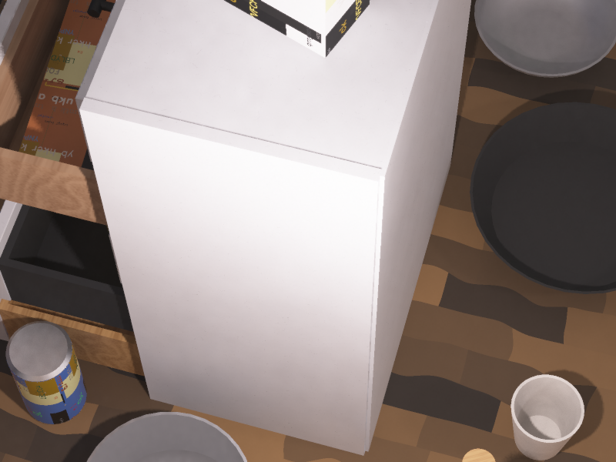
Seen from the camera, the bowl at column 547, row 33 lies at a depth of 2.0 metres.
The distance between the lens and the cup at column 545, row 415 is 1.7 metres.
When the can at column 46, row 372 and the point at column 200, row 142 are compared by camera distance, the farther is the can at column 46, row 372.
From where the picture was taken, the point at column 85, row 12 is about 1.5 metres away.
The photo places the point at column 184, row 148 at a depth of 1.3 metres.
